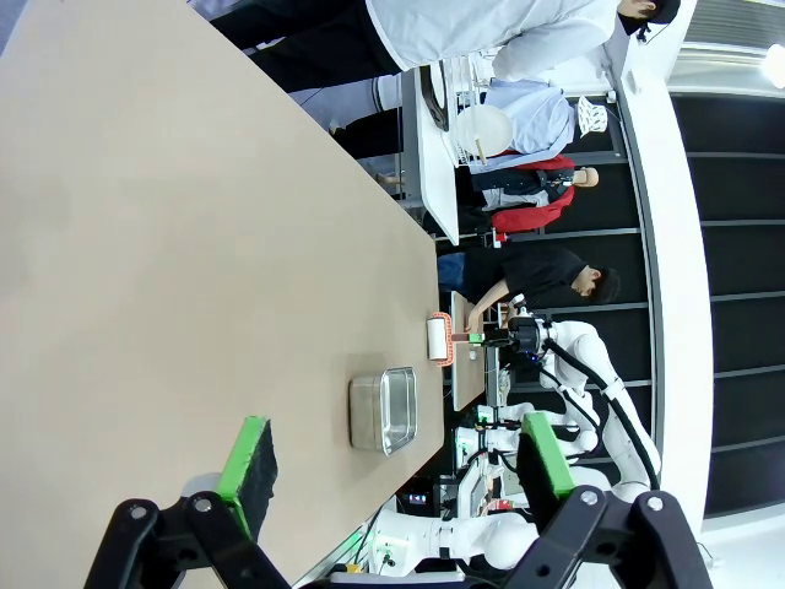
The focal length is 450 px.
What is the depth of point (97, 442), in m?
0.242
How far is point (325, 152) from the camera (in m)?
0.617
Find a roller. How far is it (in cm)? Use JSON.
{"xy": [438, 340], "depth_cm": 111.8}
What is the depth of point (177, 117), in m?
0.331
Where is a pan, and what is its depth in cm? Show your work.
Pixel: (383, 411)
Edges: (382, 372), (382, 453)
Span in pixels = 453 - 372 = 81 px
Actual span: about 11.4 cm
Distance from the camera = focal length * actual span / span in pixels = 450 * 11.4 / 81 = 63.3 cm
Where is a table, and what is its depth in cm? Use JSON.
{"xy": [161, 246], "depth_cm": 31.8}
